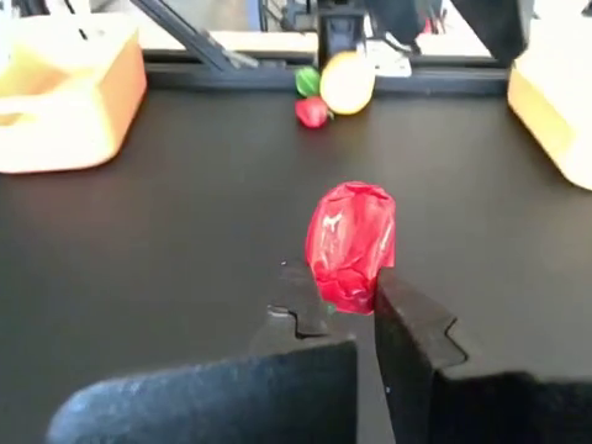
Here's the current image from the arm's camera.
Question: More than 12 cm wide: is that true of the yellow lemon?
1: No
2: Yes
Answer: 1: No

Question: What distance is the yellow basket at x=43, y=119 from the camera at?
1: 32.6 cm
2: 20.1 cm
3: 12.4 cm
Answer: 1: 32.6 cm

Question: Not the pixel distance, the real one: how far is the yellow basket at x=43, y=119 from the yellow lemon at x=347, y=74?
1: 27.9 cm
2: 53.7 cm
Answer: 1: 27.9 cm

